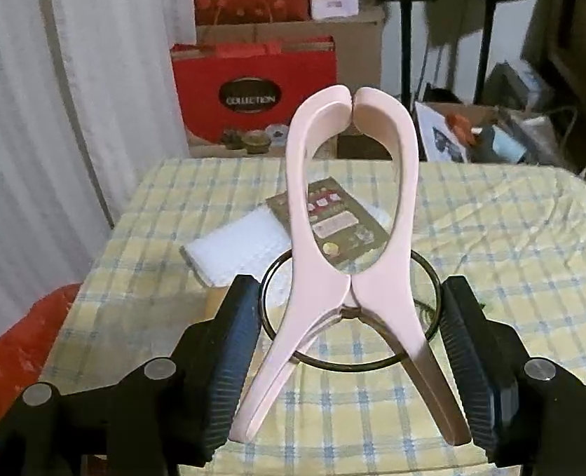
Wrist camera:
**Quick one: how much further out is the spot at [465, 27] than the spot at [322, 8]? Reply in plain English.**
The additional distance from the camera to the spot at [465, 27], beyond the spot at [322, 8], is 29.8 cm.

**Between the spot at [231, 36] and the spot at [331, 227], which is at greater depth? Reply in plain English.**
From the camera's viewpoint, the farther of the spot at [231, 36] and the spot at [331, 227] is the spot at [231, 36].

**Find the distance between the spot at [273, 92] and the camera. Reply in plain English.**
The depth at the spot at [273, 92] is 75.5 cm.

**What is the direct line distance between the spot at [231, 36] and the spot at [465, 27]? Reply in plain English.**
In the real scene, the spot at [231, 36] and the spot at [465, 27] are separated by 71.9 cm, point to point.

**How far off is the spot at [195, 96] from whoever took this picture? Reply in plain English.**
The camera is separated from the spot at [195, 96] by 75.9 cm.

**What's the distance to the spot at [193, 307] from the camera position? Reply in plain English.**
The range from the camera to the spot at [193, 307] is 40.7 cm.

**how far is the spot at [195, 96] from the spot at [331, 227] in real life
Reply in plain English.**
The Euclidean distance from the spot at [331, 227] to the spot at [195, 96] measures 45.8 cm.

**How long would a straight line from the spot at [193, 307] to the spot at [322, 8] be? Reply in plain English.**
Straight-line distance, the spot at [193, 307] to the spot at [322, 8]: 64.0 cm.

